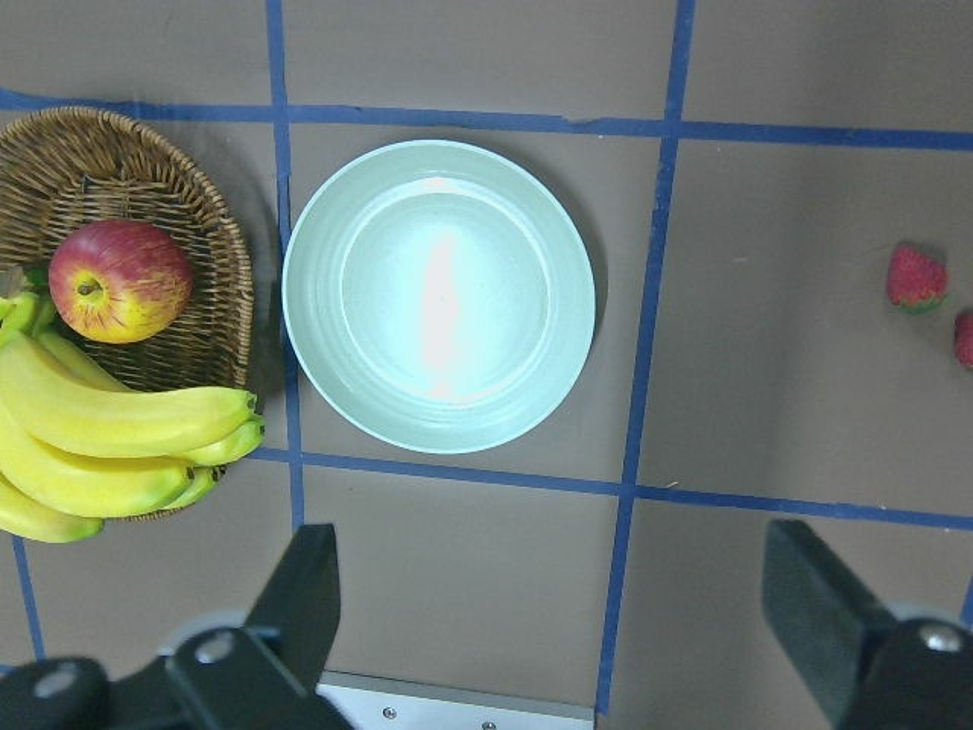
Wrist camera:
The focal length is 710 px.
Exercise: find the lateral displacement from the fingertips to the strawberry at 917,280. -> 0.219 m right.
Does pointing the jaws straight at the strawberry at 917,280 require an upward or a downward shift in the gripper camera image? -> Up.
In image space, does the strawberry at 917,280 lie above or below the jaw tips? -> Above.
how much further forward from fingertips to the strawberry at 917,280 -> 0.258 m.
